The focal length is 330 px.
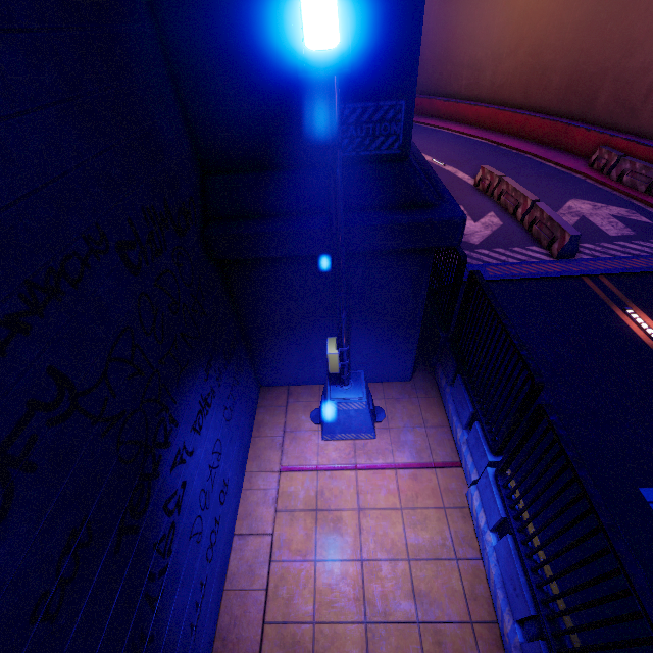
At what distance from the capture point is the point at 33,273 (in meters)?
2.04

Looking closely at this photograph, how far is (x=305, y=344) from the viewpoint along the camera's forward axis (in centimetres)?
650

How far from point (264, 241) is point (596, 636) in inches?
273

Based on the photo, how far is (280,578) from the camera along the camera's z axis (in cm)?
484

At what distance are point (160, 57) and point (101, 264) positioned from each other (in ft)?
9.08

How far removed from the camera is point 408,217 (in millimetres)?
4473

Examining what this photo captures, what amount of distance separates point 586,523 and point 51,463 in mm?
7108

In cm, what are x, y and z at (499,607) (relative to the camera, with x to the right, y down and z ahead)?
(227, 369, 428)

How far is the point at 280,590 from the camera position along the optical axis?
4.73 meters

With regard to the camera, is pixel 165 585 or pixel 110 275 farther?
pixel 165 585

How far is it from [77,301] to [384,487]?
5266mm

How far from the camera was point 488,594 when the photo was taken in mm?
4551

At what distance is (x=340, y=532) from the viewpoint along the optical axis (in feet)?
17.1

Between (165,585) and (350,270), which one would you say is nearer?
(165,585)

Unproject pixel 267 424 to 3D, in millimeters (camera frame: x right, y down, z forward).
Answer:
(-1207, 2026, 6719)

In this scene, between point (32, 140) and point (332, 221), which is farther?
point (332, 221)

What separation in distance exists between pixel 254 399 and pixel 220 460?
203 centimetres

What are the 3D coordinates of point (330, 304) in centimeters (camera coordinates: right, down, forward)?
(6, -39, 581)

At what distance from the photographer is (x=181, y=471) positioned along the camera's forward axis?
147 inches

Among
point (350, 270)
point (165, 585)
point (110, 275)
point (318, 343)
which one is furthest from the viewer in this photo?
point (318, 343)

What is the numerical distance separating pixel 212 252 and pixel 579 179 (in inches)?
717

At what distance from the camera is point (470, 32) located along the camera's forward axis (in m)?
21.5

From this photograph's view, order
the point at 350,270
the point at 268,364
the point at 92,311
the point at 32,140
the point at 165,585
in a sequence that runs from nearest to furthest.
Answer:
the point at 32,140
the point at 92,311
the point at 165,585
the point at 350,270
the point at 268,364
